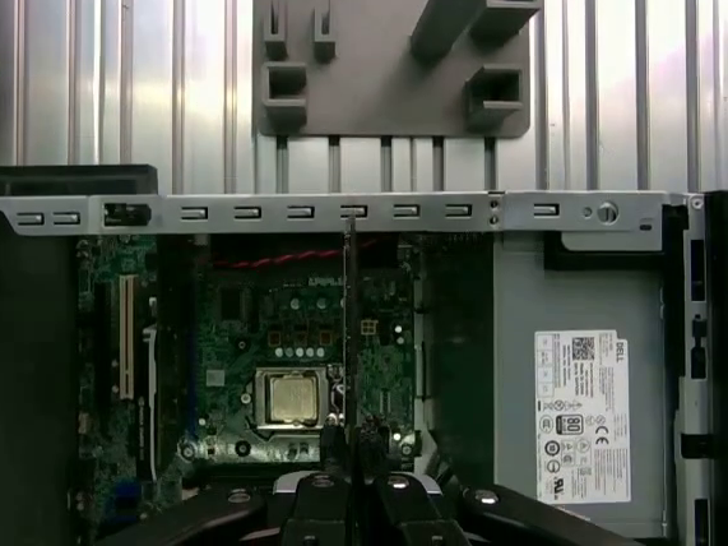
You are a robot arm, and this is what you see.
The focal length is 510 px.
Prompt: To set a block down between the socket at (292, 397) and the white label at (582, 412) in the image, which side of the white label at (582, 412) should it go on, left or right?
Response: left

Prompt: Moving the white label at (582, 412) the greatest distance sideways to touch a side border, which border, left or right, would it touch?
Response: left

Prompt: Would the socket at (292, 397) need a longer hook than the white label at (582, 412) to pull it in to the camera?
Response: yes

